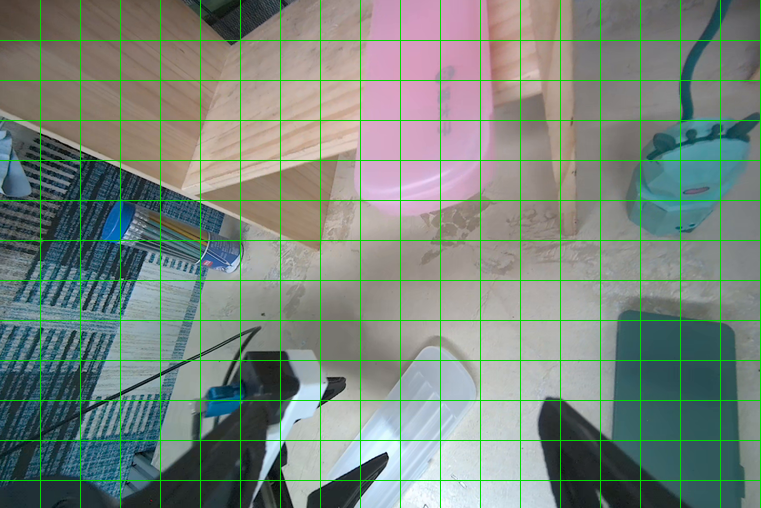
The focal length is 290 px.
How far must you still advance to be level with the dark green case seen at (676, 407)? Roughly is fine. 87 millimeters
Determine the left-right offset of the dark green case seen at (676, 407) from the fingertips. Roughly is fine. 209 millimeters to the right
